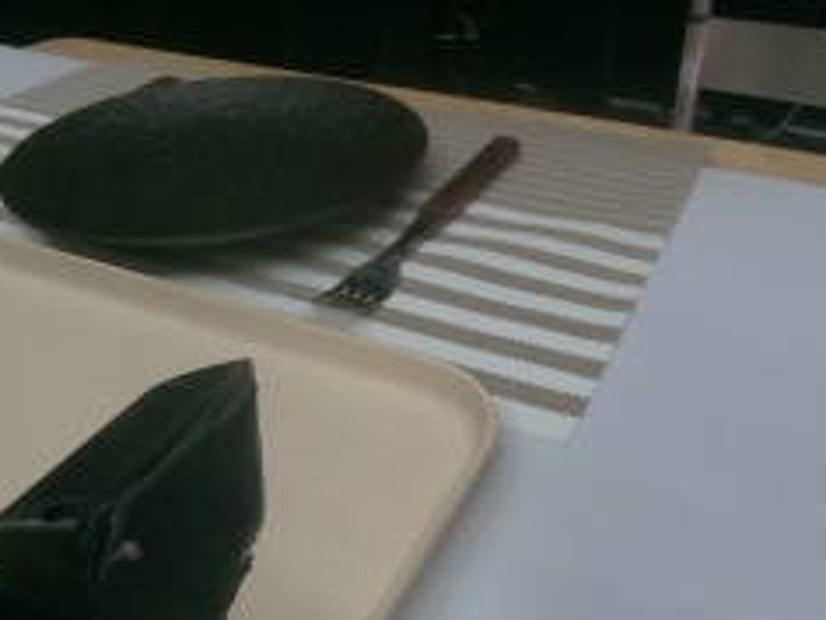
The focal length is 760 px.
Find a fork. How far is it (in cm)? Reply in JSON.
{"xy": [372, 281], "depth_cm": 32.5}
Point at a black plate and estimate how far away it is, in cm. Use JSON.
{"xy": [222, 159], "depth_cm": 40.8}
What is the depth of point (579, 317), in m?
0.310
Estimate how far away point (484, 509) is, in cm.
22.9
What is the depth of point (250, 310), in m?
0.286
